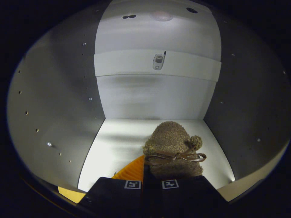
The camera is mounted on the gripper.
Question: What's the range from the camera to the fuzzy brown shoe at pixel <171, 145>? Use a full sentence.
Answer: Seen from the camera, the fuzzy brown shoe at pixel <171, 145> lies at a depth of 11.4 cm.

Question: What's the distance to the spot at pixel <194, 135> from the camera position? Use a full sentence.
Answer: The distance from the camera to the spot at pixel <194, 135> is 24.9 cm.

Question: For this image, is the pale strip at pixel <126, 64> less than 53 cm away from the camera? Yes or no?
Answer: yes

